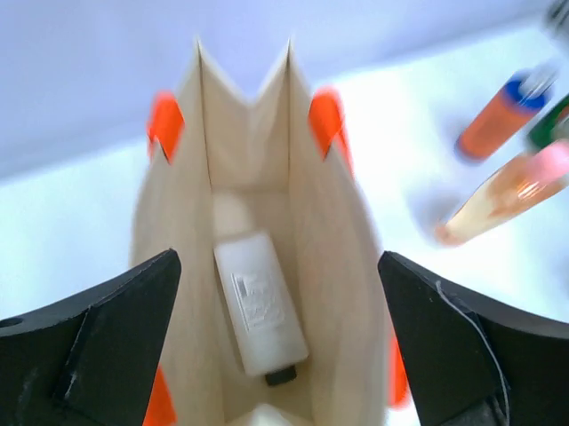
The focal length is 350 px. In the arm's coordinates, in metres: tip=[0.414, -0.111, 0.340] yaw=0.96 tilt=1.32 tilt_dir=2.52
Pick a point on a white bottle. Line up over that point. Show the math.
White bottle: at (269, 336)
Going straight down, the gripper lands at: (271, 339)
Error right in the image ≈ -0.001 m
Error up in the image ≈ 0.004 m
Image right, in the arm's axes = (cos(yaw), sin(yaw)) = (cos(0.96), sin(0.96)) = (0.574, 0.819)
Image up, in the arm's axes = (-sin(yaw), cos(yaw)) = (-0.819, 0.574)
Move = error right × image right + error up × image up = -0.001 × (0.574, 0.819) + 0.004 × (-0.819, 0.574) = (-0.004, 0.001) m
Goal = tip + move = (0.414, -0.111) + (-0.004, 0.001) = (0.410, -0.110) m
Length of the move = √((-0.004)² + 0.001²) = 0.004 m
Lined up before the move (within 0.02 m)? 0.004 < 0.02, so yes
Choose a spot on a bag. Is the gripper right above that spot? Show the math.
Bag: at (245, 168)
Going straight down, the gripper lands at: (271, 339)
Error right in the image ≈ -0.038 m
Error up in the image ≈ 0.190 m
Image right, in the arm's axes = (cos(yaw), sin(yaw)) = (cos(0.96), sin(0.96)) = (0.574, 0.819)
Image up, in the arm's axes = (-sin(yaw), cos(yaw)) = (-0.819, 0.574)
Move = error right × image right + error up × image up = -0.038 × (0.574, 0.819) + 0.190 × (-0.819, 0.574) = (-0.177, 0.078) m
Goal = tip + move = (0.414, -0.111) + (-0.177, 0.078) = (0.237, -0.033) m
Length of the move = √((-0.177)² + 0.078²) = 0.193 m
Lined up (within 0.02 m)? 0.193 ≥ 0.02, so no
